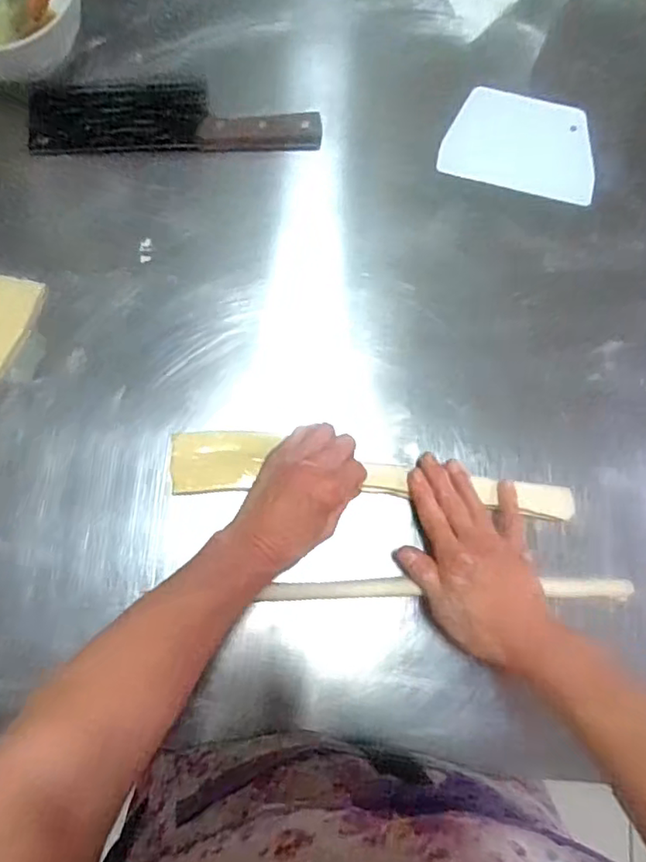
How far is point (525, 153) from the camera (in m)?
0.59
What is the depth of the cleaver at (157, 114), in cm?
59.0
